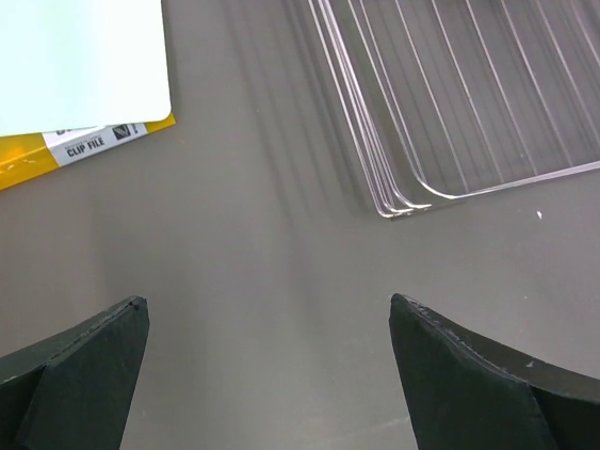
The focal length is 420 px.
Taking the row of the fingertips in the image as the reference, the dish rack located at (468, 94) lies above it.
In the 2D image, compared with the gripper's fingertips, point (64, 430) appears lower.
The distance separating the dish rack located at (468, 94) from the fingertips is 30.1 centimeters.
